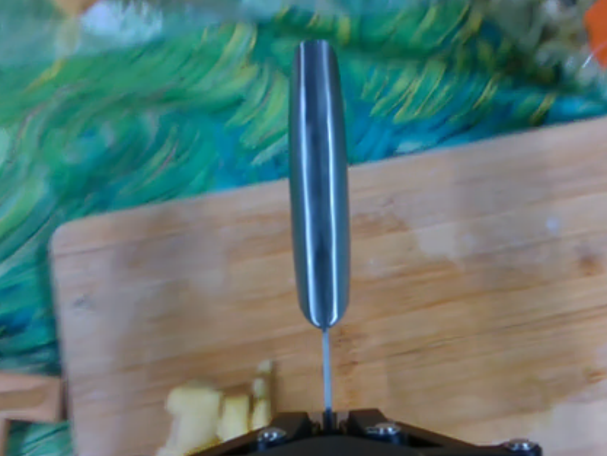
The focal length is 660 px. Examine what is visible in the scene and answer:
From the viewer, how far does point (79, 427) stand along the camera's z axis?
1.046 feet

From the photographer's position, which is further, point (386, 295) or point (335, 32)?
point (335, 32)

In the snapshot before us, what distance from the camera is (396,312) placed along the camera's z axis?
31.6 centimetres

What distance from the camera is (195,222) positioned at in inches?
13.08

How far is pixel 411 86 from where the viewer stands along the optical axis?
34.2 cm

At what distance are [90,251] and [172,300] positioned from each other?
0.159ft

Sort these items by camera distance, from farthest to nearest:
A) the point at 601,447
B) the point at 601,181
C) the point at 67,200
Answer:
the point at 67,200 > the point at 601,181 > the point at 601,447

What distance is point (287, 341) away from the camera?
31.8 cm

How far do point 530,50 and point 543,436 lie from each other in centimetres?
18.7

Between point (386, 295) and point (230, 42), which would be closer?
point (386, 295)

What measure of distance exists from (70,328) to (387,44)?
0.712ft

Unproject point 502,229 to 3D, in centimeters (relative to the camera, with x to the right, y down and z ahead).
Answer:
(9.8, 0.1, 31.8)

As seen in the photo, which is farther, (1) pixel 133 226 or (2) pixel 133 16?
(2) pixel 133 16

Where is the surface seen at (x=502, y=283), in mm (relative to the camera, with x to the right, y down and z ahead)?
(97, 27, 314)

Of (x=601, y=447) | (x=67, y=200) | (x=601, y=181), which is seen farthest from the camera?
(x=67, y=200)

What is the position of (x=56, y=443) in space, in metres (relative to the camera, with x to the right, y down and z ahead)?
(-0.122, 0.107, 0.329)

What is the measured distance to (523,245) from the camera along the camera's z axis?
31.6 cm

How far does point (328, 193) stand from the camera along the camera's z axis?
0.550ft

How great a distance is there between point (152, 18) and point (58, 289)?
0.149 m

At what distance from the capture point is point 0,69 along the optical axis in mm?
361

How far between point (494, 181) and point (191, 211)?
152 mm

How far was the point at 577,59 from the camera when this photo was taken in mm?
315

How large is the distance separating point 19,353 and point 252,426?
12.9 cm
